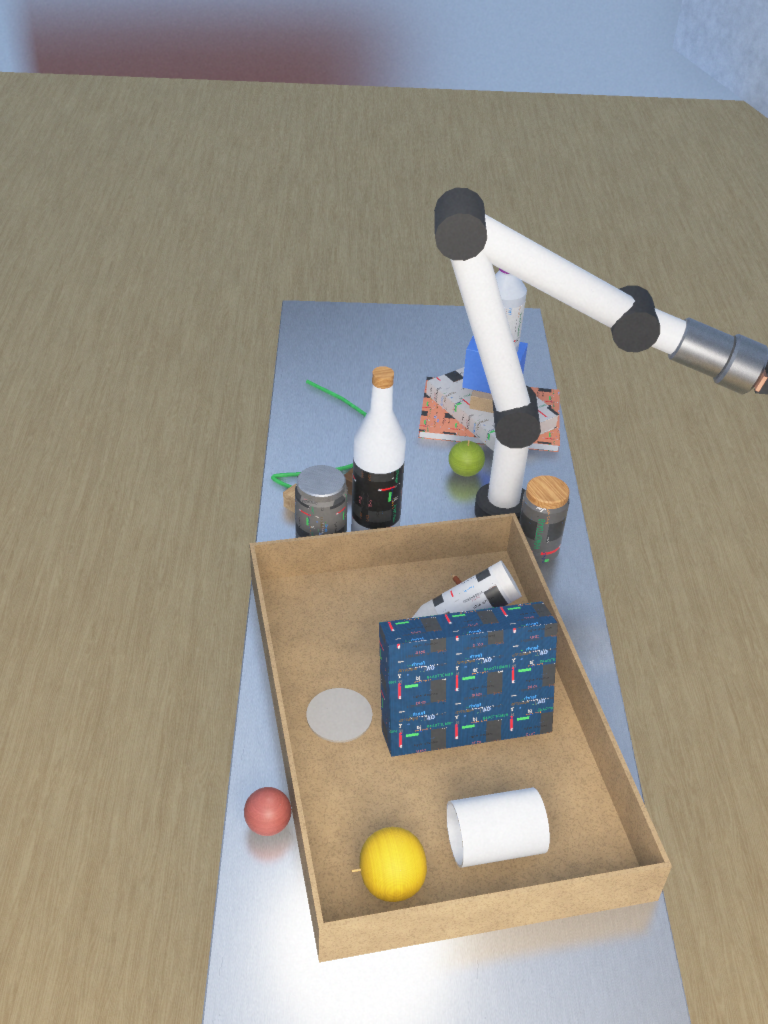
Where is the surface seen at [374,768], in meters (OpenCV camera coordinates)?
(-0.012, 0.325, 1.424)

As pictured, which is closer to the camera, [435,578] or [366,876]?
[366,876]

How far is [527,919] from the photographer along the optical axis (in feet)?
4.164

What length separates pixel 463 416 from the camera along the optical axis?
1.937 meters

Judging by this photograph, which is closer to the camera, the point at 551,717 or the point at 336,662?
the point at 551,717

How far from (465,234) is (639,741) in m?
1.591

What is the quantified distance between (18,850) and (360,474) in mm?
1290

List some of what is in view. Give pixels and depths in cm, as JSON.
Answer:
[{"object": "mug", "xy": [497, 827], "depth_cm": 127.0}, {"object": "coaster", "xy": [339, 715], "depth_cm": 147.9}]

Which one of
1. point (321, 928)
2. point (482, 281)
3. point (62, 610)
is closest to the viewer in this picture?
point (321, 928)

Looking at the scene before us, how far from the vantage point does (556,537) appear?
66.41 inches

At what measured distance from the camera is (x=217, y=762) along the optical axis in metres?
2.558

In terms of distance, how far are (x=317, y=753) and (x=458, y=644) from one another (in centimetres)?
23.9

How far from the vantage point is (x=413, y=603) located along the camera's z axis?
1642 millimetres

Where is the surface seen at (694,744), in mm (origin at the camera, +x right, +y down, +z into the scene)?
(733, 549, 2652)

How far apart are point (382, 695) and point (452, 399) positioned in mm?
689

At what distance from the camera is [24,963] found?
2190 mm

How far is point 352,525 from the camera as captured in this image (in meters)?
1.733

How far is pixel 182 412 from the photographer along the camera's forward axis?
139.00 inches
